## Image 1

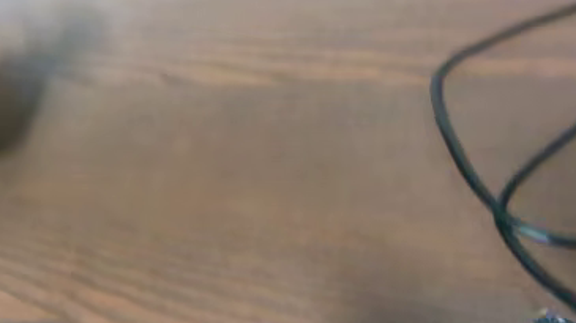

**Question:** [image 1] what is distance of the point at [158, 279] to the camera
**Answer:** 26.2 cm

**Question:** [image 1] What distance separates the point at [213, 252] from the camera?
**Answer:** 26.4 cm

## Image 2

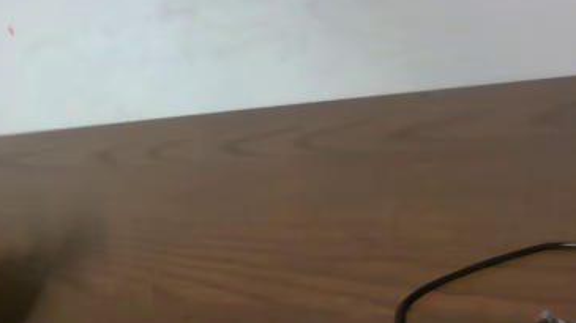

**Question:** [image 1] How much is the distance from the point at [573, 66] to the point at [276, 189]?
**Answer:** 16.8 cm

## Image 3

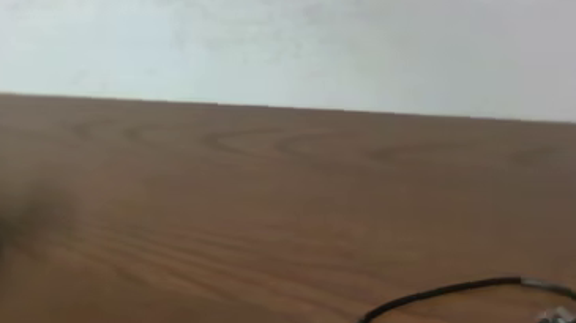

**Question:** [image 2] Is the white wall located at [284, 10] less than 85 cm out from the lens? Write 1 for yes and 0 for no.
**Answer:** 1

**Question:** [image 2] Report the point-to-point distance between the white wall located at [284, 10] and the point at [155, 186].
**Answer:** 25.4 cm

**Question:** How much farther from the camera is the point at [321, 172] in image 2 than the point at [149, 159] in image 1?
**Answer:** 17.7 cm

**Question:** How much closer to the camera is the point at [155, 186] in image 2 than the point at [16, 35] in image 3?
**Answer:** 20.7 cm

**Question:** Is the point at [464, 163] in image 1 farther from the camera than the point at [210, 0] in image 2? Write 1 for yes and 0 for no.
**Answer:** 0

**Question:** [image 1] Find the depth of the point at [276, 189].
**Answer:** 27.9 cm

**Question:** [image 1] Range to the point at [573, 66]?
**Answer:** 27.8 cm

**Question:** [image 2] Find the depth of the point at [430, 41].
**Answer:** 57.8 cm

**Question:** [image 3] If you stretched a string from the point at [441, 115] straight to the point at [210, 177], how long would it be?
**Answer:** 27.9 cm

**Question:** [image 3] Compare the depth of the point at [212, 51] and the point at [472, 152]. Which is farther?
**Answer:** the point at [212, 51]

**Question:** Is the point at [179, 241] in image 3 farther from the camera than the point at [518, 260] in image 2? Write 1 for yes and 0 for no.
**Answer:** 1

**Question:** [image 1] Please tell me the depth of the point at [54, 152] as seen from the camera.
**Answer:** 36.0 cm

